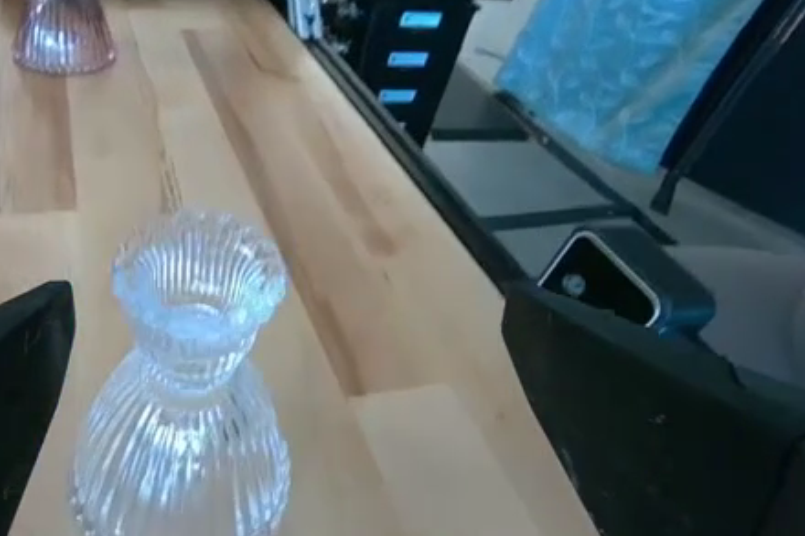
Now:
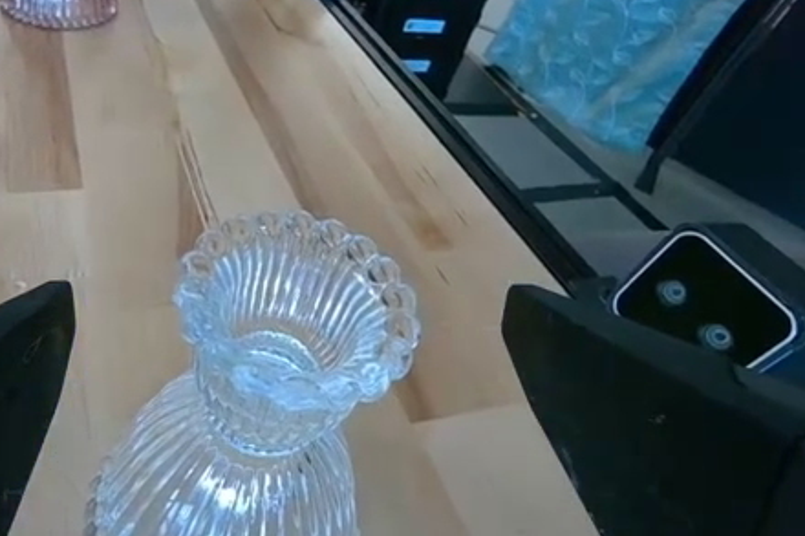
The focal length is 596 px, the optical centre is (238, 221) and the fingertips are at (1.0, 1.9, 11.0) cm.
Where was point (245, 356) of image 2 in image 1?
[171, 315]
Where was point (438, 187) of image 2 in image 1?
[392, 205]
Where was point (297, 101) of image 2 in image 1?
[272, 132]
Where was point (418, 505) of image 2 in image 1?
[345, 464]
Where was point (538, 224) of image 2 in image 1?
[481, 235]
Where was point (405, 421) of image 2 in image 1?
[341, 397]
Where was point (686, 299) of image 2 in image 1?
[585, 290]
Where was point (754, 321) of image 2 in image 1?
[632, 305]
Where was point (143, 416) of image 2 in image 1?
[101, 393]
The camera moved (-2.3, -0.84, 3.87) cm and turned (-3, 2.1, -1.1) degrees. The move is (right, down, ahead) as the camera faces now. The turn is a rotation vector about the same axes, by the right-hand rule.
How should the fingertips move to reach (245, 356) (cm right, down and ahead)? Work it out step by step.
Same point in image 1: (171, 315)
Lens distortion: small
With the camera's turn undone = (171, 315) rotated by (3, -2.1, 1.1) degrees = (148, 282)
Shift in x = 148 − 245 = -97 px
Pixels from centre = 148 − 238 = -90 px
Depth = (focal length × move right − pixels from centre × move ahead) / shift = (596 × (-2.3) − (-90) × 3.87) / (-97) = (-1370.8 − (-348.3)) / (-97) = -1022.5 / (-97) = 10.5 cm
Right of the camera = (x − centre x) × depth / focal length = (245 − 238) × 10.5 / 596 = 0.1 cm
Down from the camera = (y − centre y) × depth / focal length = (356 − 221) × 10.5 / 596 = 2.4 cm
From the fingertips = (right, down, depth) − fingertips = (0.1, 2.4, 10.5) − (1.0, 1.9, 11.0) = (-0.9, 0.5, -0.5) cm
Would closing now pinch that exact spot? yes
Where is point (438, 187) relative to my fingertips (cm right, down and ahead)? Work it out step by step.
Same point in image 1: (392, 205)
Lens distortion: small
With the camera's turn undone = (392, 205) rotated by (3, -2.1, 1.1) degrees = (370, 177)
Shift in x = 370 − 438 = -68 px
Pixels from centre = 370 − 238 = 132 px
Depth = (focal length × move right − pixels from centre × move ahead) / shift = (596 × (-2.3) − 132 × 3.87) / (-68) = (-1370.8 − 510.84) / (-68) = -1881.64 / (-68) = 27.7 cm
Right of the camera = (x − centre x) × depth / focal length = (438 − 238) × 27.7 / 596 = 9.3 cm
Down from the camera = (y − centre y) × depth / focal length = (187 − 221) × 27.7 / 596 = -1.6 cm
From the fingertips = (right, down, depth) − fingertips = (9.3, -1.6, 27.7) − (1.0, 1.9, 11.0) = (8.3, -3.5, 16.7) cm
Would closing now pinch that exact spot? no
